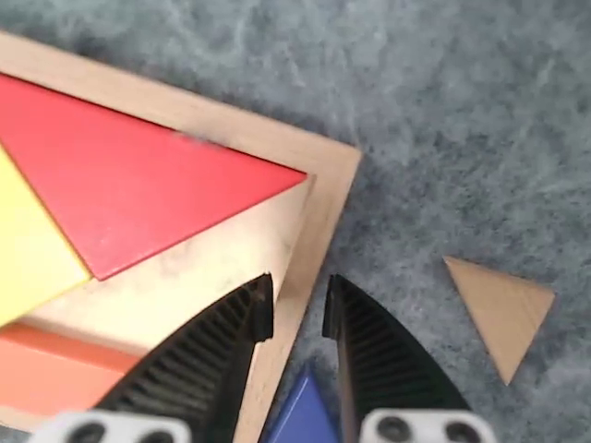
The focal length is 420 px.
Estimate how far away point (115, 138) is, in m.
0.114
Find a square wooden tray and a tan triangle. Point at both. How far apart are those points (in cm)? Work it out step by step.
Square wooden tray: at (322, 212), depth: about 12.1 cm
Tan triangle: at (503, 314), depth: about 12.8 cm
Gap in the image plane: about 6.4 cm
Depth gap = 12.8 - 12.1 = 0.7 cm
Total distance = sqrt(gap in the image plane^2 + depth gap^2) = sqrt(6.4^2 + 0.7^2) = 6.4 cm
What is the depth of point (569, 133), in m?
0.121
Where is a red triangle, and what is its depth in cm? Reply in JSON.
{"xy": [138, 185], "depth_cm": 11.8}
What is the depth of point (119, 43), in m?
0.116
